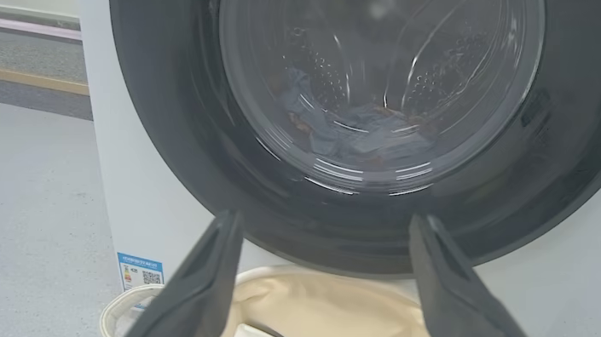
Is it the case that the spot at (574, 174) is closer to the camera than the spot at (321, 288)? yes
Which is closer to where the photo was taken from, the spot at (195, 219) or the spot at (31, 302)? the spot at (195, 219)
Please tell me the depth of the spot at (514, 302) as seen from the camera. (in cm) 49.5 cm
